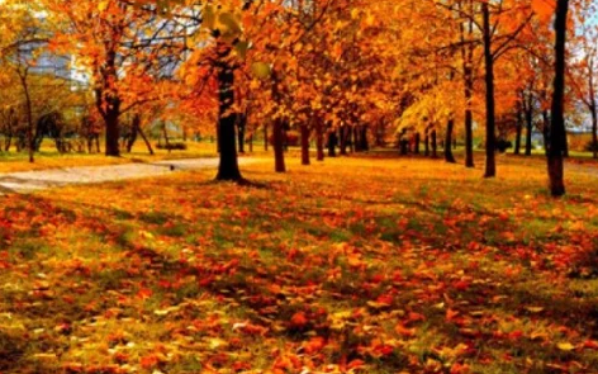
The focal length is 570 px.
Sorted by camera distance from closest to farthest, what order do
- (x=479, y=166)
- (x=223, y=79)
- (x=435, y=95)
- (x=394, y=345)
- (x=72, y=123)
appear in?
(x=394, y=345), (x=223, y=79), (x=435, y=95), (x=479, y=166), (x=72, y=123)

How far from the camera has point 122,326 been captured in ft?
15.7

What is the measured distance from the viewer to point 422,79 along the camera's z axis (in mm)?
20114

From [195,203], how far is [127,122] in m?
49.1

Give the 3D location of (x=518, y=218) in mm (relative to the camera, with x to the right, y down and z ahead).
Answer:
(3852, 554, 9815)

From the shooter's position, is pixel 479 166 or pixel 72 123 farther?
pixel 72 123

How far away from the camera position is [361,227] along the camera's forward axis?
9300 millimetres

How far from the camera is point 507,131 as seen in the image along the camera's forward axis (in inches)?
2311

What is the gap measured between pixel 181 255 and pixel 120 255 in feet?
2.37

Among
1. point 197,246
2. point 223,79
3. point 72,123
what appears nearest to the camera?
point 197,246

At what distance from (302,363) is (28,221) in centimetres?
681

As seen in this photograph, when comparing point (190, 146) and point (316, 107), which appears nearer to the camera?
point (316, 107)

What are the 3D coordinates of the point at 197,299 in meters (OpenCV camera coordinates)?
(-0.96, 1.06, 5.58)

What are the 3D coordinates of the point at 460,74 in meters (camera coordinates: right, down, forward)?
(7.05, -4.92, 24.27)

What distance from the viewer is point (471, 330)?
15.2 feet

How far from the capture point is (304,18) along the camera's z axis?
12.2m

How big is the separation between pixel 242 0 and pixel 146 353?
6.22 meters

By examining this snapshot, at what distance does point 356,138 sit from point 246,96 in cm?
3869

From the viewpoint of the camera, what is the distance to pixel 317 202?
12497 millimetres

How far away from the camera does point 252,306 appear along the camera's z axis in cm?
540

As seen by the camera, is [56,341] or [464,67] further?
[464,67]

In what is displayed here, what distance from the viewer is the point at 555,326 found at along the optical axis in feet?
15.5

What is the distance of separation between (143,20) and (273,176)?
9.35m
